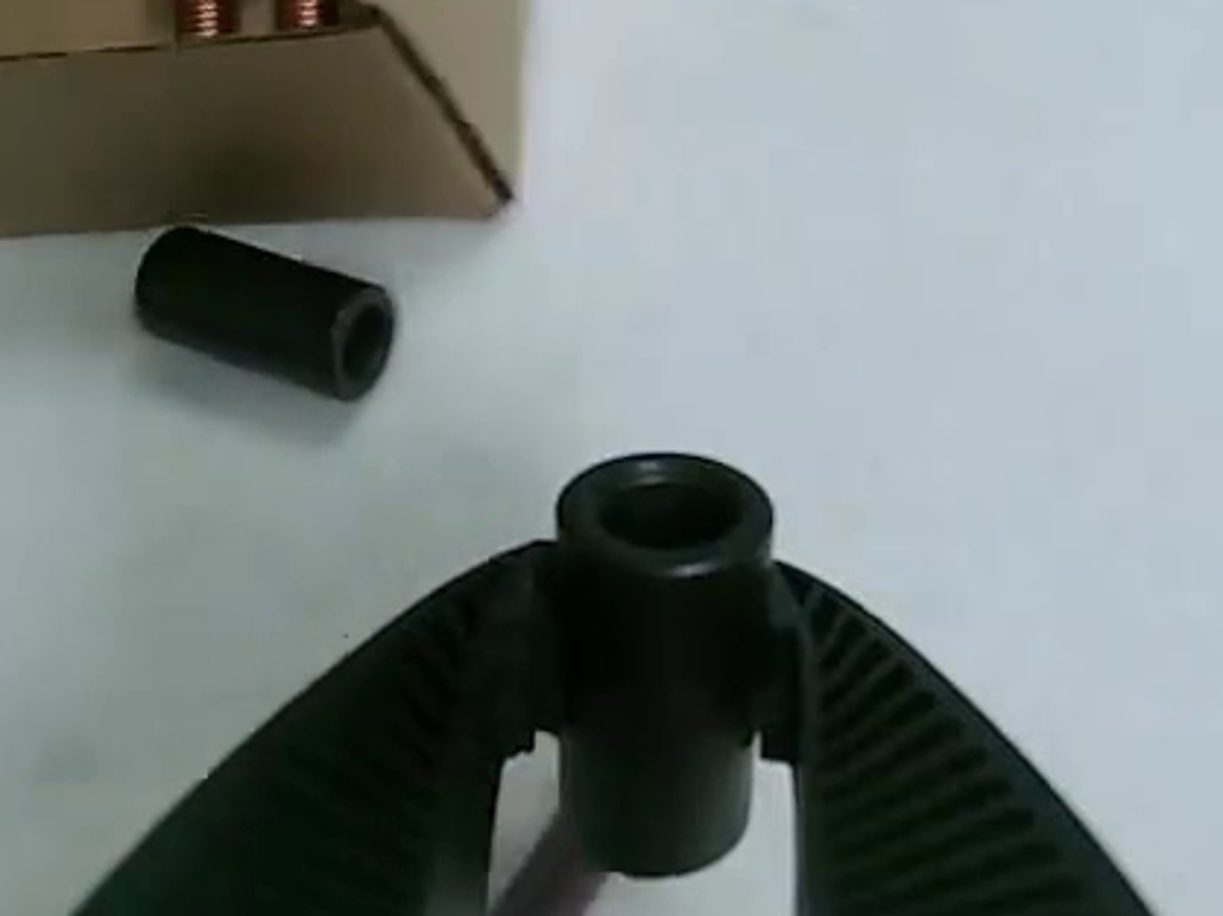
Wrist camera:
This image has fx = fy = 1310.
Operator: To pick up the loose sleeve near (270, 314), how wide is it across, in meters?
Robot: My estimate is 0.017m.
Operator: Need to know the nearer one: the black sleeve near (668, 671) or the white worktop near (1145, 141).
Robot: Pretty sure it's the black sleeve.
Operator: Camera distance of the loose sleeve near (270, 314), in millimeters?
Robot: Maybe 190mm.
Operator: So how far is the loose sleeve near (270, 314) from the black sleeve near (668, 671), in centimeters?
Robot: I'd say 9.7cm.
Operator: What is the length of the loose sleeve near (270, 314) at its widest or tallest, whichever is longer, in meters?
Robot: Roughly 0.039m at its longest.
